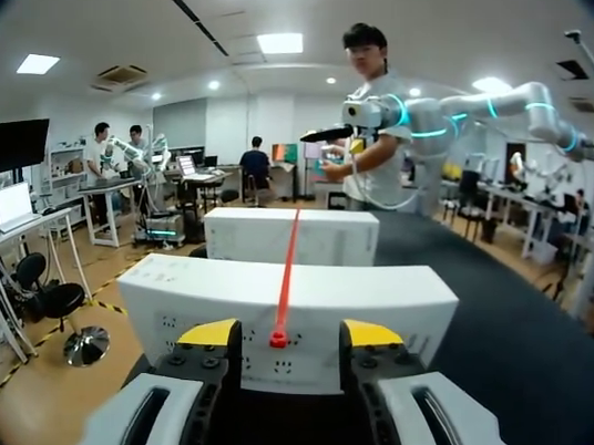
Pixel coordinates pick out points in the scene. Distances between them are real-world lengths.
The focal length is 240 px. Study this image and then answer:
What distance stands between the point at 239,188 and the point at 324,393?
17.242 ft

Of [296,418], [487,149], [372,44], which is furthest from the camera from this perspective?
[487,149]

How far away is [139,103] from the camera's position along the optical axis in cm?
412.8

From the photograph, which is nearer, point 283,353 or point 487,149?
point 283,353

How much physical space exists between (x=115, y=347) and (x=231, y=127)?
5058 mm

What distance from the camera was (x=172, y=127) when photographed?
504.0cm

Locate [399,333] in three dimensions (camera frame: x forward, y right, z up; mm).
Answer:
(151, 77, -84)

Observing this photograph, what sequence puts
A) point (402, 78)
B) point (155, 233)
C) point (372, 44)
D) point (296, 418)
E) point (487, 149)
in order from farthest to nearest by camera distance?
point (487, 149), point (402, 78), point (155, 233), point (372, 44), point (296, 418)

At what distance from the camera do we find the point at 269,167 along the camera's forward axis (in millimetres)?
4461

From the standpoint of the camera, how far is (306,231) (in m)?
0.360

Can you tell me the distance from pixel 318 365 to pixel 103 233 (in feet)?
12.482

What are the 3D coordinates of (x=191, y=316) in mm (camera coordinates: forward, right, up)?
(154, -79, -71)

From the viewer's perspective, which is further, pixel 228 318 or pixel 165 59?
pixel 165 59

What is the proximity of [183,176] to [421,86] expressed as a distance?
4.403 metres

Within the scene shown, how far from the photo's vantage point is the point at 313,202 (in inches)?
195.09

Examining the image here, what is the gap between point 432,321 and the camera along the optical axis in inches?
5.79

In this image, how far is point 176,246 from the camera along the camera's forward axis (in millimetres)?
2443

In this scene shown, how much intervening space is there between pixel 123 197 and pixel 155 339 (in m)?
5.210

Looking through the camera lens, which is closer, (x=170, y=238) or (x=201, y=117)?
(x=170, y=238)

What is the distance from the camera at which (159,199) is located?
100.95 inches

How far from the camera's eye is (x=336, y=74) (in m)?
3.631

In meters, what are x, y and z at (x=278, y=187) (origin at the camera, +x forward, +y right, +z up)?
(5.124, -0.401, 0.767)

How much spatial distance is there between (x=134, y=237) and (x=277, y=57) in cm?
338.9
